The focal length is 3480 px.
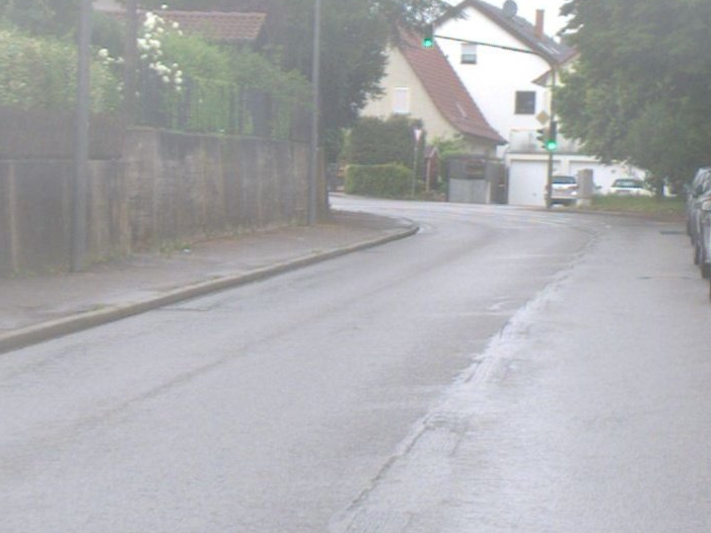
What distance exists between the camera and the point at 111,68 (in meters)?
43.8

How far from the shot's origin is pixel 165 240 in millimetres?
49937

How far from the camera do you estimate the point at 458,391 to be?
23.7m

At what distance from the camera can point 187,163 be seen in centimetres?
5023

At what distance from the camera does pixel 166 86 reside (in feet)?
166

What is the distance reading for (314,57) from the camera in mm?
72419

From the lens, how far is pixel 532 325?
32.9 meters

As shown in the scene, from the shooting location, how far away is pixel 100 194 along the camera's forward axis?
42476mm
